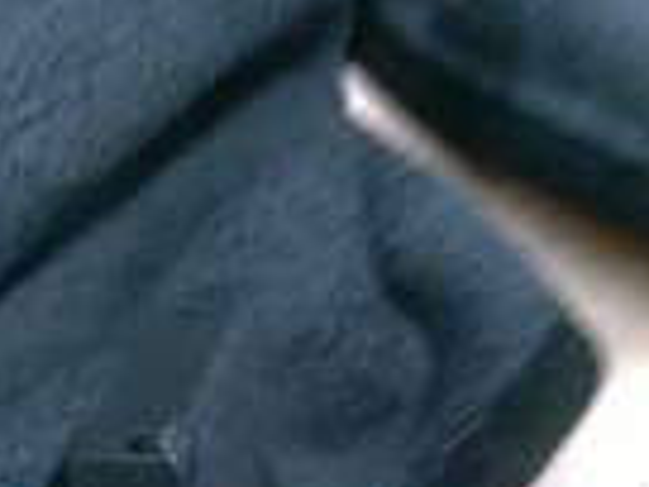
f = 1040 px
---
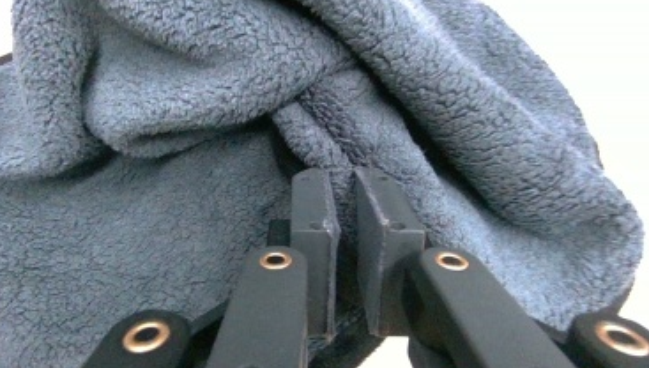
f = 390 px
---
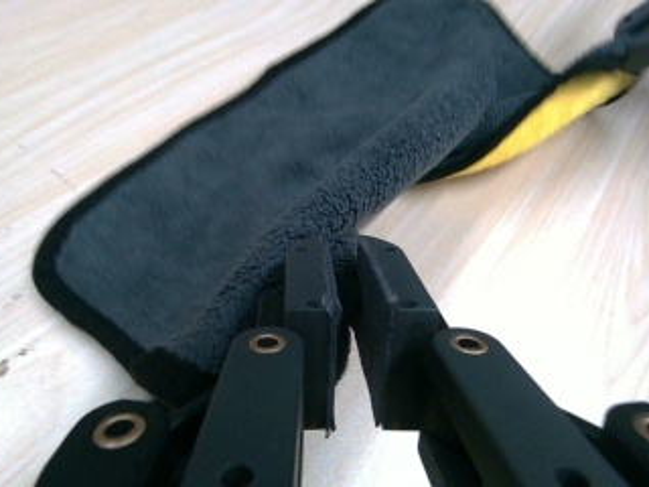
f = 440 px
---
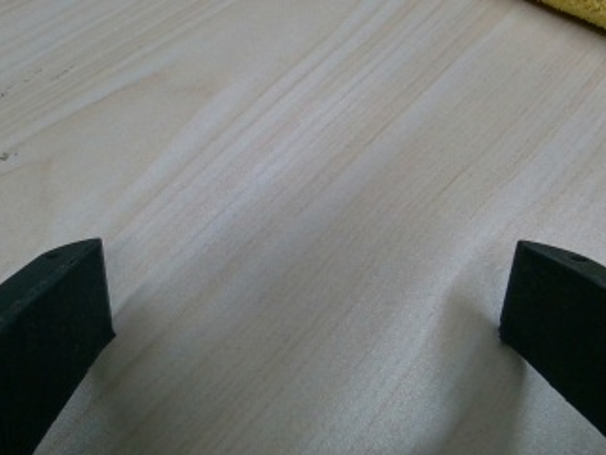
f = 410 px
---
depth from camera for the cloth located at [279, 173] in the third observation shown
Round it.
approximately 23 cm
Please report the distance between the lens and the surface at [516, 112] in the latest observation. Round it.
approximately 14 cm
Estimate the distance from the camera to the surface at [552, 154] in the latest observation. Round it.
approximately 13 cm
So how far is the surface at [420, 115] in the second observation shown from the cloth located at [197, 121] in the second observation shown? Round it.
approximately 6 cm
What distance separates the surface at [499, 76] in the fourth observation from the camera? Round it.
approximately 14 cm
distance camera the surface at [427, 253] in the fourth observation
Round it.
approximately 11 cm
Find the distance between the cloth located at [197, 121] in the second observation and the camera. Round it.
approximately 10 cm
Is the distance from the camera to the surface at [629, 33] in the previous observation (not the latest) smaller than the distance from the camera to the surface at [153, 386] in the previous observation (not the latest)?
nope
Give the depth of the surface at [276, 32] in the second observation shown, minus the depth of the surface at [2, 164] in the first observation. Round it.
-4 cm
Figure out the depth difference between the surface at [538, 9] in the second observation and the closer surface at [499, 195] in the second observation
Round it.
approximately 10 cm
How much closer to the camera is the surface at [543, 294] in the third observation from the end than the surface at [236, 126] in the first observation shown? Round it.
7 cm
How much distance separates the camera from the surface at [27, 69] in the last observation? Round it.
approximately 13 cm
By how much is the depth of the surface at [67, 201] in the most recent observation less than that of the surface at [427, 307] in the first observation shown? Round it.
4 cm
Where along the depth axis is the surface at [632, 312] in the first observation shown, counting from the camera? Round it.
approximately 16 cm
